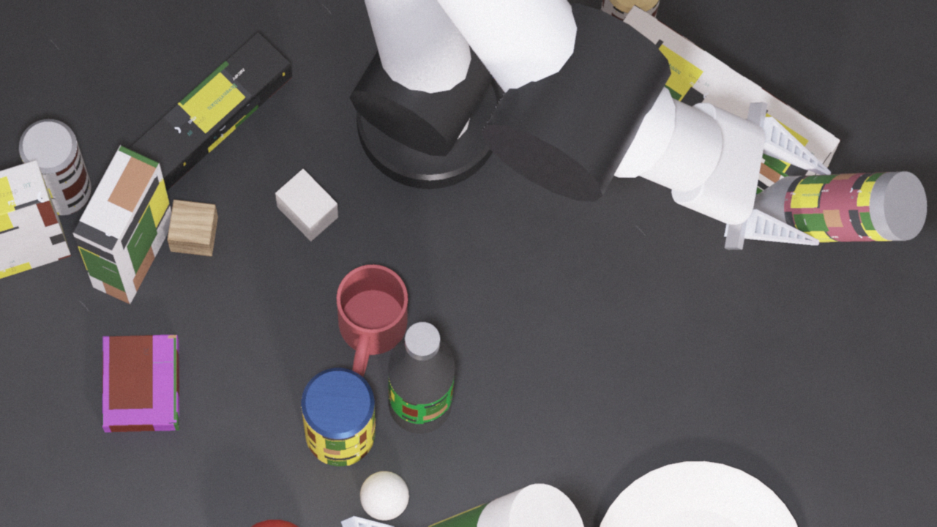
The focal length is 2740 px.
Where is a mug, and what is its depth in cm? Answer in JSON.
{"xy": [372, 312], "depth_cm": 261.7}
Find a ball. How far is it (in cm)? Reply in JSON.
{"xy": [384, 495], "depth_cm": 252.4}
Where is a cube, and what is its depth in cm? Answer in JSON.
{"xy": [192, 228], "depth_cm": 259.9}
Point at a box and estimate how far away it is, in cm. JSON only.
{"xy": [124, 225], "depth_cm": 245.6}
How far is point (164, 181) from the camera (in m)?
2.62
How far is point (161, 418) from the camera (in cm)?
256.0
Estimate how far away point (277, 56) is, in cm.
265.1
